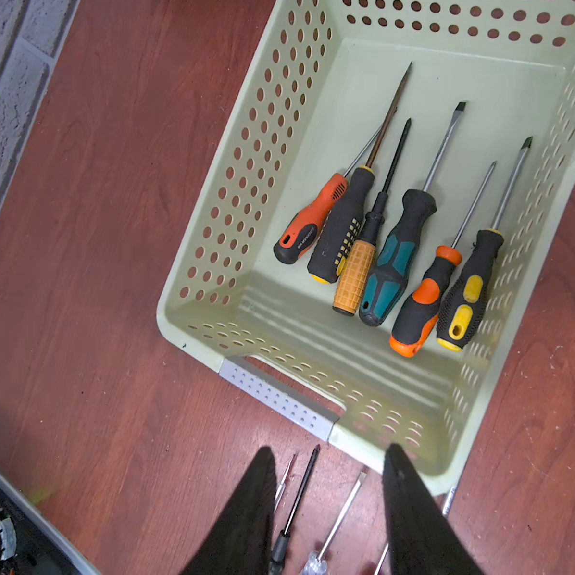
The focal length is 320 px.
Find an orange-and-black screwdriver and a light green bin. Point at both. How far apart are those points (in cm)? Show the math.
Orange-and-black screwdriver: pixel (416, 319), depth: about 22.6 cm
Light green bin: pixel (522, 56), depth: about 24.8 cm
Gap across the image: about 20.5 cm
Depth gap = 24.8 - 22.6 = 2.2 cm
Distance = sqrt(gap across the image^2 + depth gap^2) = sqrt(20.5^2 + 2.2^2) = 20.6 cm
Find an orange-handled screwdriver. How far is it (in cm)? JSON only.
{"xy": [301, 233], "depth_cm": 26.6}
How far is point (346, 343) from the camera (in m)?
0.264
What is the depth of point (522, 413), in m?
0.221
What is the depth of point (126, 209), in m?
0.365
